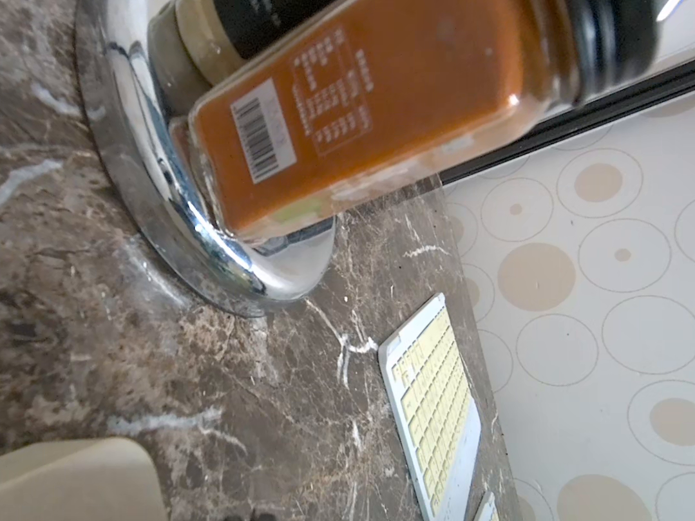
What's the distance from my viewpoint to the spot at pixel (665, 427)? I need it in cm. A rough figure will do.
Roughly 70 cm.

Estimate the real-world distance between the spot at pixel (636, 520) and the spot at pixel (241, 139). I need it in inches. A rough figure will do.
Straight line: 31 in.

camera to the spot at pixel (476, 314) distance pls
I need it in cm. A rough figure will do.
Its depth is about 82 cm.

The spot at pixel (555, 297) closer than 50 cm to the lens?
No.

